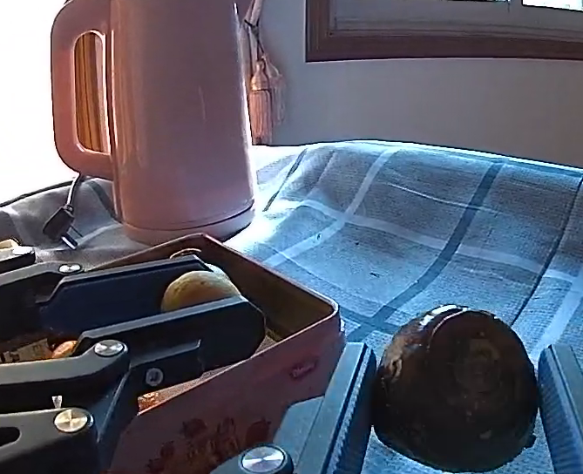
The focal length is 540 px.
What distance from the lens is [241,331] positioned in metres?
0.15

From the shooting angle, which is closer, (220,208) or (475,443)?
(475,443)

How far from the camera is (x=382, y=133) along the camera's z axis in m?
1.31

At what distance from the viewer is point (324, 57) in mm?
1201

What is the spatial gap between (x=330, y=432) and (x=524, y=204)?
0.35 meters

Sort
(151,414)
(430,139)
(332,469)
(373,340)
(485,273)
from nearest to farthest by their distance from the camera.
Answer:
(332,469)
(151,414)
(373,340)
(485,273)
(430,139)

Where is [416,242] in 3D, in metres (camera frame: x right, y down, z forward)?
(0.097, 0.005, 0.406)

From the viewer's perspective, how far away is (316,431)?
0.09 m

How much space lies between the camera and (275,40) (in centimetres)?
114.5

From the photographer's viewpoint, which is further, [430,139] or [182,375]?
[430,139]

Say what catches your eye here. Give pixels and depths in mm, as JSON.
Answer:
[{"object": "dark wrinkled fruit", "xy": [458, 390], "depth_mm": 107}, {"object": "tin", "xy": [239, 403], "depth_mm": 223}]

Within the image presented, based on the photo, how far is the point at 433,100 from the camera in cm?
131.5

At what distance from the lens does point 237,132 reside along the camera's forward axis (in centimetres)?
47.7

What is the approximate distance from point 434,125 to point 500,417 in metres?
1.32

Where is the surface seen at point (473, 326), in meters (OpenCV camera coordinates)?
(0.041, 0.021, 0.115)

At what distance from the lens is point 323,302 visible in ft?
0.87

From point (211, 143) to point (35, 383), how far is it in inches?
14.68

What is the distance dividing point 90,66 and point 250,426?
3.454 ft
